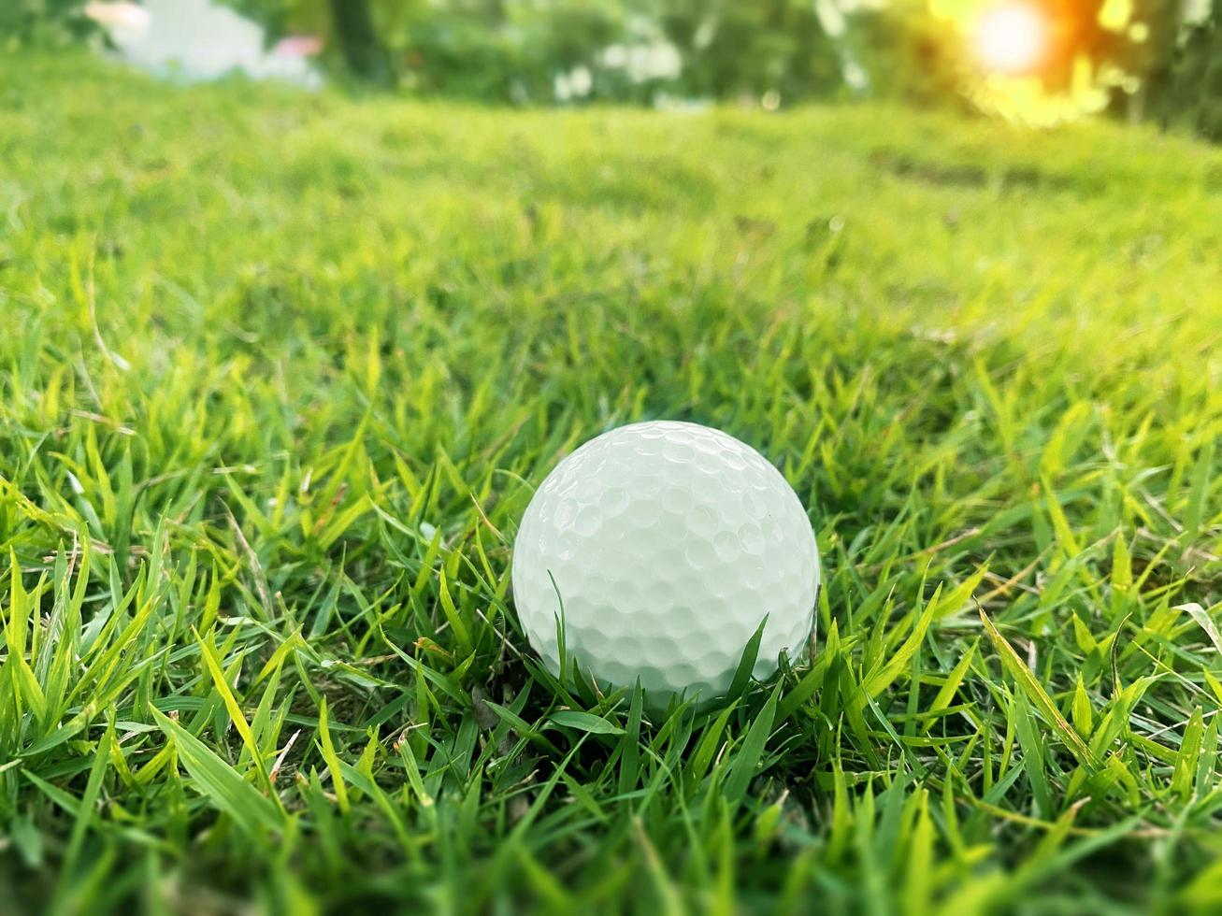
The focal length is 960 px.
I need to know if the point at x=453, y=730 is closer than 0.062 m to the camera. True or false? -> false
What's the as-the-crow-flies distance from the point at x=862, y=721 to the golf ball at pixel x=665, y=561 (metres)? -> approx. 0.033 m
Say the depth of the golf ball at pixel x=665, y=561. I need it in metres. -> approx. 0.133 m
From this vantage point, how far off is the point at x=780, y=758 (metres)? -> approx. 0.124 m
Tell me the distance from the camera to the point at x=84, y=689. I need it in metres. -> approx. 0.126 m
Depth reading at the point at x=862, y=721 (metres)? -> approx. 0.125 m
